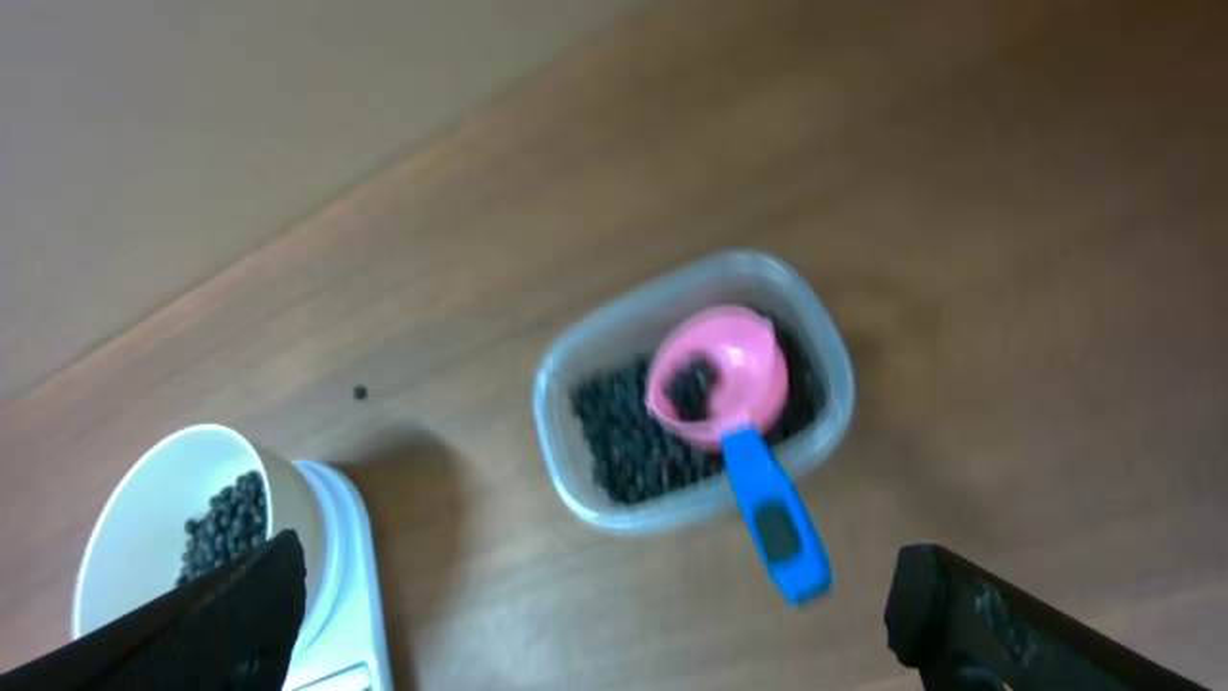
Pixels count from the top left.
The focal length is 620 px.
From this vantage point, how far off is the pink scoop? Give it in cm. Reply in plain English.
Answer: The pink scoop sits 35.3 centimeters from the camera.
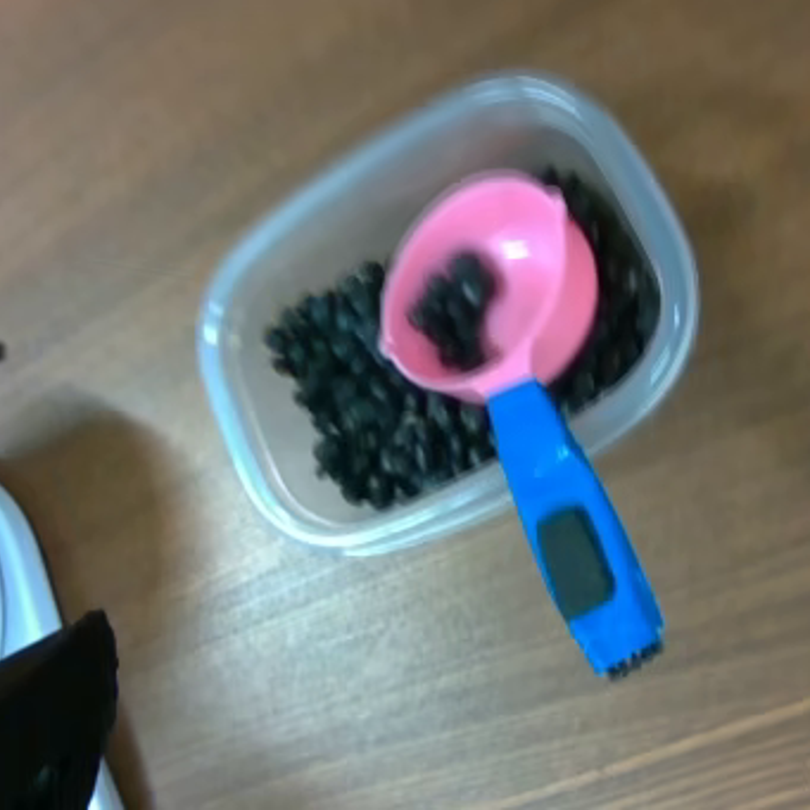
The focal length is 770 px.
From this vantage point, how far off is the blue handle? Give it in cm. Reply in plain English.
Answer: The blue handle sits 19.4 centimeters from the camera.
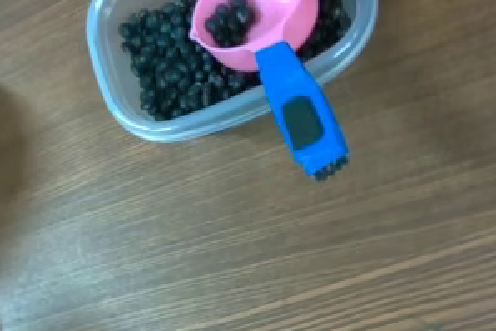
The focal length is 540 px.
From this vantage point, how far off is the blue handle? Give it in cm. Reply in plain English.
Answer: The blue handle sits 25.6 centimeters from the camera.
